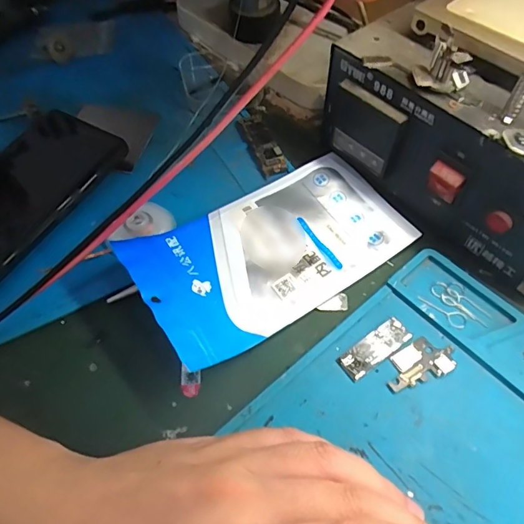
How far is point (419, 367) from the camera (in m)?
0.23
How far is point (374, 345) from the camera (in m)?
0.24
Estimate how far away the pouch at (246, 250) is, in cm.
26.2
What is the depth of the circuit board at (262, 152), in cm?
32.3
